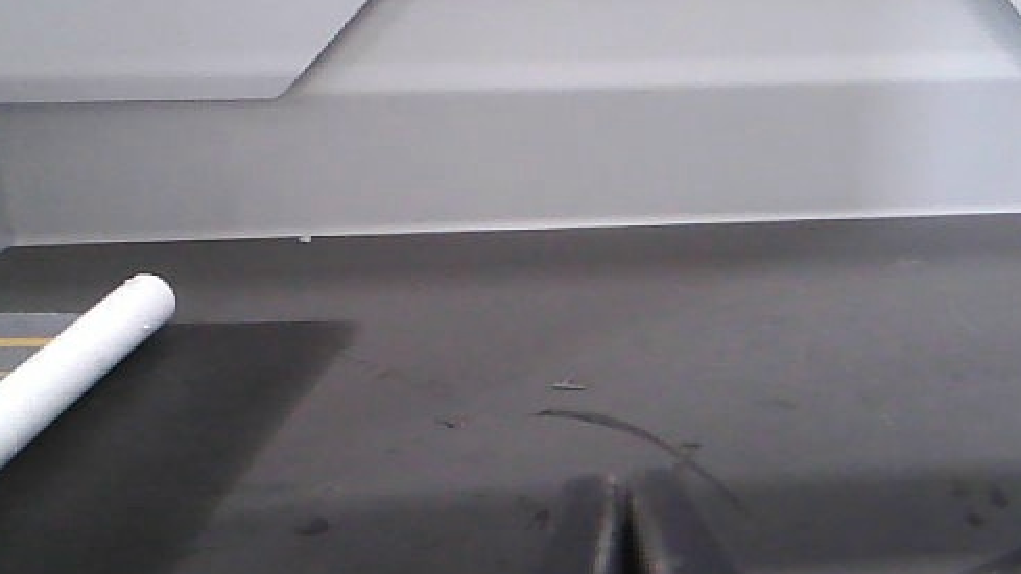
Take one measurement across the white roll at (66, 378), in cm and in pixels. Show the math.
True span ≈ 3.5 cm
Edges: (41, 349), (83, 396)
Span in pixels = √((83 − 41)² + (396 − 349)²) = 63 px
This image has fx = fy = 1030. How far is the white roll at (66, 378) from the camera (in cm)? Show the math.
Depth = focal length × true span / span in pixels = 1030 × 3.5 / 63 = 57.2 cm
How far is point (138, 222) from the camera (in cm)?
96.1
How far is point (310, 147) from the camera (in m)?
0.950
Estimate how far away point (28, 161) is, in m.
0.932
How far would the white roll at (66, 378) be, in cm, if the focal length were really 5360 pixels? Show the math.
Depth = focal length × true span / span in pixels = 5360 × 3.5 / 63 = 297.8 cm
